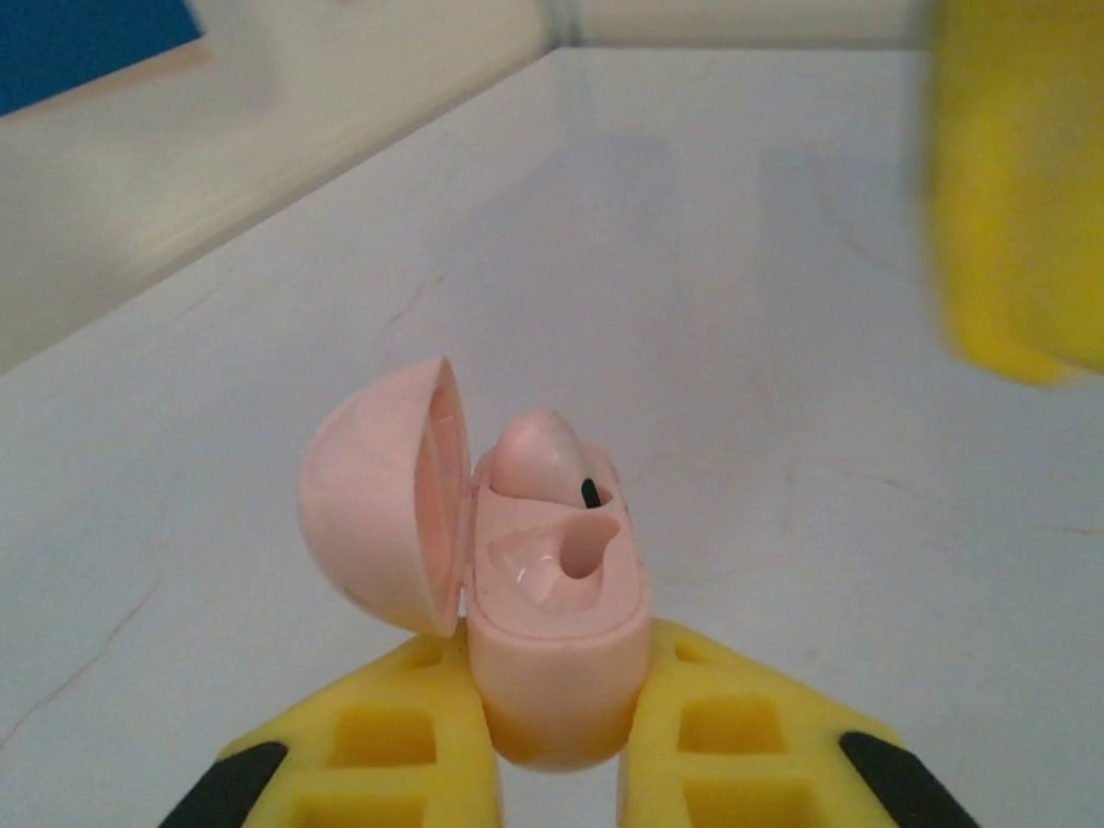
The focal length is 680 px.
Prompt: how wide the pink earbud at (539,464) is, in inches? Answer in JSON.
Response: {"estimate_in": 0.5}

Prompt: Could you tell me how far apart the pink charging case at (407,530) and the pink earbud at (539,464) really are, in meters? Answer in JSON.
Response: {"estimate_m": 0.028}

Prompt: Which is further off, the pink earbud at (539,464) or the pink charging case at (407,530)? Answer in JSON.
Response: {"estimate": "pink earbud"}

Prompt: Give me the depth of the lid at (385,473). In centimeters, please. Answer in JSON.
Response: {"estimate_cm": 7.0}

